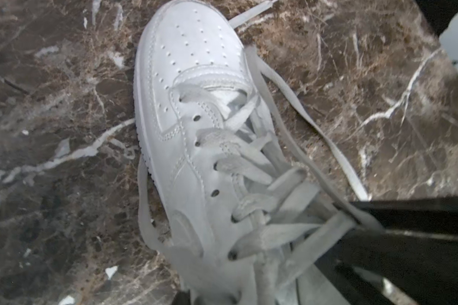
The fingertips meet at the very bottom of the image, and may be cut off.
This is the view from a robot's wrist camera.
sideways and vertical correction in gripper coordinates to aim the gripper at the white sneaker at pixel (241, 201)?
The in-plane displacement from the gripper axis to the white sneaker at pixel (241, 201) amounts to 0.9 centimetres right and 2.7 centimetres up.
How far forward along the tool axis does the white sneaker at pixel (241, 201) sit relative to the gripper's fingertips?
The forward offset of the white sneaker at pixel (241, 201) from the gripper's fingertips along the gripper's pointing direction is 2.2 centimetres.
